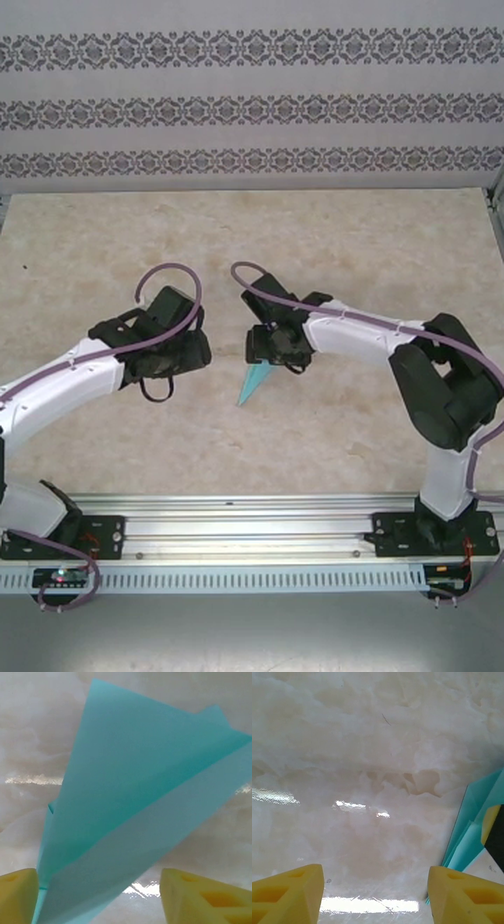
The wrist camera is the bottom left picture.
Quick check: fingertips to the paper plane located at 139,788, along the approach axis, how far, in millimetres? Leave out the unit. 27
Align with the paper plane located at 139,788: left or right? right
